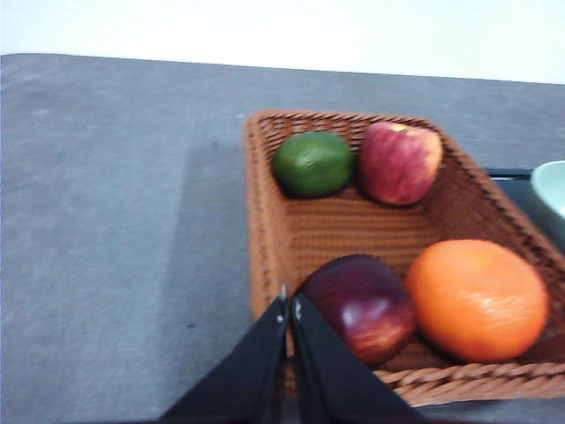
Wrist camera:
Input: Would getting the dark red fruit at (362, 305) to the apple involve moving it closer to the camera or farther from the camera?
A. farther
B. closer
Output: A
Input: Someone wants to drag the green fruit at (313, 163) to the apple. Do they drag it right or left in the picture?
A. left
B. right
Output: B
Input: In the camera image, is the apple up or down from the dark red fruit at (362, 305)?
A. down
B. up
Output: B
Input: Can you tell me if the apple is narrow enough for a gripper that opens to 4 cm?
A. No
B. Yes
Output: A
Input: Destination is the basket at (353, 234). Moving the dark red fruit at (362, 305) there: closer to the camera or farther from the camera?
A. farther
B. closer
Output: A
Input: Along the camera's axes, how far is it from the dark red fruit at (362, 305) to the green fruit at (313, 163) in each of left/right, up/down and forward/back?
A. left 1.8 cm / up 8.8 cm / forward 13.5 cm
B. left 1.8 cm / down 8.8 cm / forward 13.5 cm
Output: A
